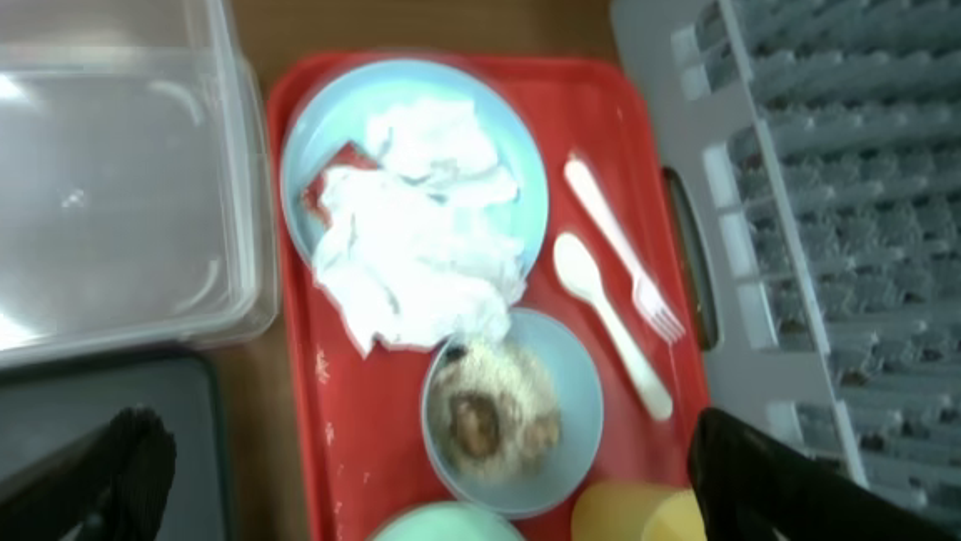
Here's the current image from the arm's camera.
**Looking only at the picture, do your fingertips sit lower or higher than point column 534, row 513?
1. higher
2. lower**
1.

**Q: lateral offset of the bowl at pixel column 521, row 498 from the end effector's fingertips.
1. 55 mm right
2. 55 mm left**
1.

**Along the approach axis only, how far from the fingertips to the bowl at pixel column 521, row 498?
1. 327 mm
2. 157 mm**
2.

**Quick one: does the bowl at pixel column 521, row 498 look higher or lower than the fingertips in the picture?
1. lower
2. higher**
1.

